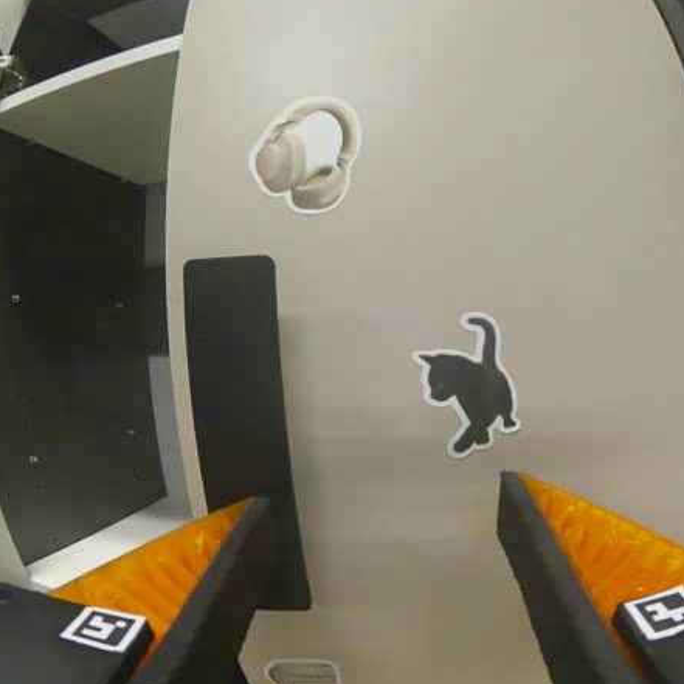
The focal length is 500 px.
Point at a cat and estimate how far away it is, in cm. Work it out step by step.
Position in the image: (469, 380)
Endpoints: (425, 397), (505, 374)
Apparent size = √((505 − 425)² + (397 − 374)²) = 83 px
Physical size ≈ 3.4 cm
Depth = focal length × physical size ÷ apparent size = 500 × 3.4 ÷ 83 = 20.5 cm
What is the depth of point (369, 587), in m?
0.184
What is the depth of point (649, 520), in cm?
18.0
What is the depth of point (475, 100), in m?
0.206
